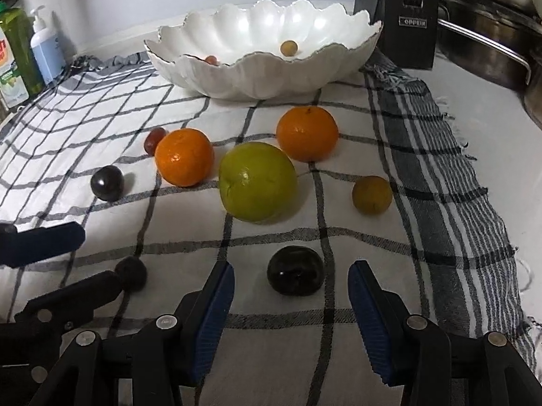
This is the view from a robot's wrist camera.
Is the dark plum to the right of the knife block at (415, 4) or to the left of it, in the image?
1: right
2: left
2
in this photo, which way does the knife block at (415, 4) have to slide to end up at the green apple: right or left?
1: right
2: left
2
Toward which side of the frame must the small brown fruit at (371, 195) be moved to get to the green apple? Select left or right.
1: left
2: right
1
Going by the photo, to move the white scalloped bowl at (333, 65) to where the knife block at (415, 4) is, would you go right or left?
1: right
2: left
1
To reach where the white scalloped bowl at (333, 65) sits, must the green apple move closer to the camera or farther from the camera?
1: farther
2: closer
1
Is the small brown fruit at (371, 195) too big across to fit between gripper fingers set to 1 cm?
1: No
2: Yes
2
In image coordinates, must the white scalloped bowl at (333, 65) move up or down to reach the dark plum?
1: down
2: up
1
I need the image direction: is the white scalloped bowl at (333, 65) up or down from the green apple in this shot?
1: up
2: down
1
